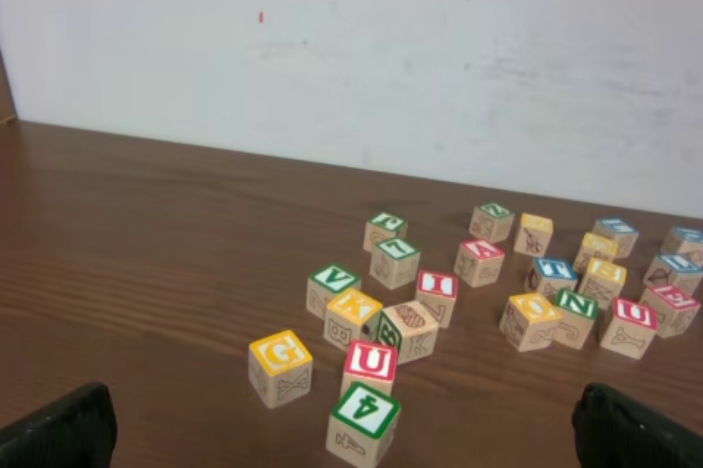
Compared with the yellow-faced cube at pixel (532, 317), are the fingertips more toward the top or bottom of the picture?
Bottom.
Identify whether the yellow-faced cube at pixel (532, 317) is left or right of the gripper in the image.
right
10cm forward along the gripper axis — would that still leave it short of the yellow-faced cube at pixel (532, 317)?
Yep.
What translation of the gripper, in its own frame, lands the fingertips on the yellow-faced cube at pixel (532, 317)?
13.7cm to the right, then 12.7cm down, then 21.3cm forward.
